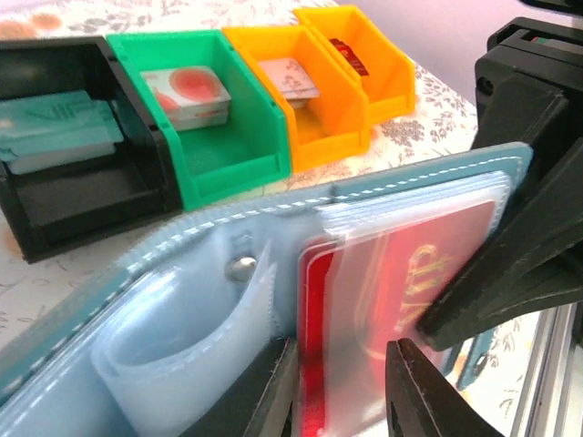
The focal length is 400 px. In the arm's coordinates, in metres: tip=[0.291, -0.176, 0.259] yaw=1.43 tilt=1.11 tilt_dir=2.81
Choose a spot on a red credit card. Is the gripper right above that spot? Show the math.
Red credit card: at (376, 273)
Spot straight below the gripper: (340, 362)
Error right in the image ≈ 0.001 m
Error up in the image ≈ 0.013 m
Image right, in the arm's axes = (cos(yaw), sin(yaw)) = (cos(1.43), sin(1.43)) = (0.140, 0.990)
Image up, in the arm's axes = (-sin(yaw), cos(yaw)) = (-0.990, 0.140)
Move = error right · image right + error up · image up = 0.001 · (0.140, 0.990) + 0.013 · (-0.990, 0.140) = (-0.013, 0.003) m
Goal = tip + move = (0.291, -0.176) + (-0.013, 0.003) = (0.278, -0.173) m
Length of the move = √((-0.013)² + 0.003²) = 0.013 m
Lined up (within 0.02 m)? 0.013 < 0.02, so yes
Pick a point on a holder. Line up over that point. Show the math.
Holder: at (176, 243)
Spot straight below the gripper: (340, 362)
Error right in the image ≈ -0.042 m
Error up in the image ≈ 0.009 m
Image right, in the arm's axes = (cos(yaw), sin(yaw)) = (cos(1.43), sin(1.43)) = (0.140, 0.990)
Image up, in the arm's axes = (-sin(yaw), cos(yaw)) = (-0.990, 0.140)
Move = error right · image right + error up · image up = -0.042 · (0.140, 0.990) + 0.009 · (-0.990, 0.140) = (-0.015, -0.040) m
Goal = tip + move = (0.291, -0.176) + (-0.015, -0.040) = (0.276, -0.216) m
Length of the move = √((-0.015)² + (-0.040)²) = 0.043 m
Lined up before the move (within 0.02 m)? 0.043 ≥ 0.02, so no
